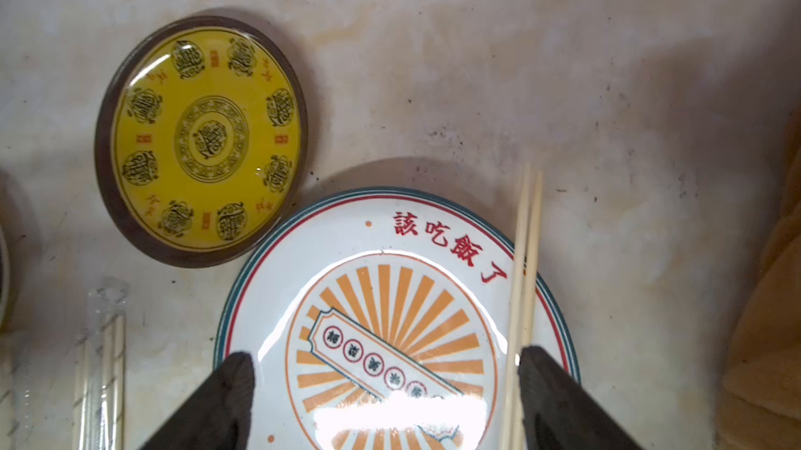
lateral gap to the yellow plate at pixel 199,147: left: 130 mm
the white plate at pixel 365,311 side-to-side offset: left: 12 mm
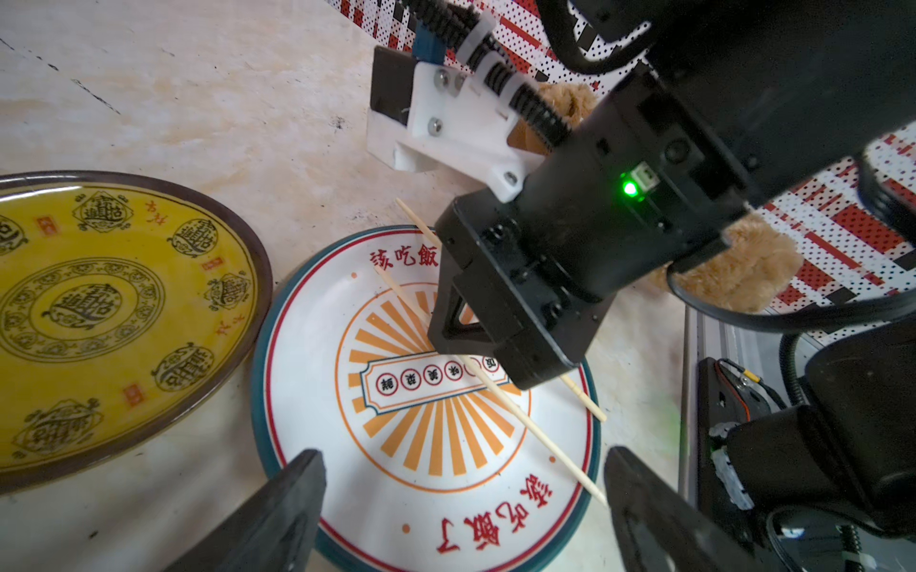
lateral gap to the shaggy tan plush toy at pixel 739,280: right: 186 mm
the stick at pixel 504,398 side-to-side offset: right: 26 mm
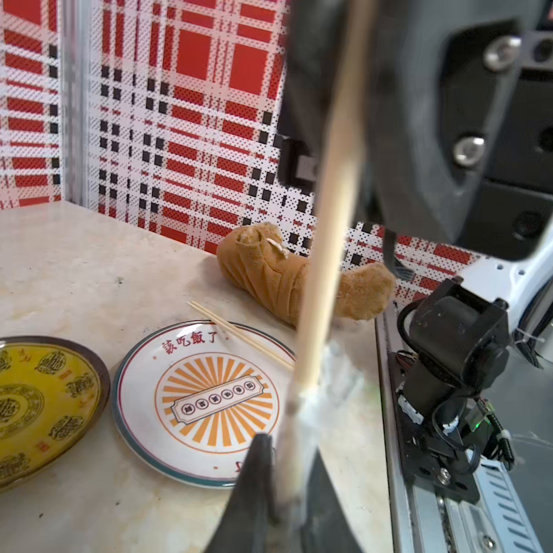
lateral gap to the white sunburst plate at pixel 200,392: left: 81 mm
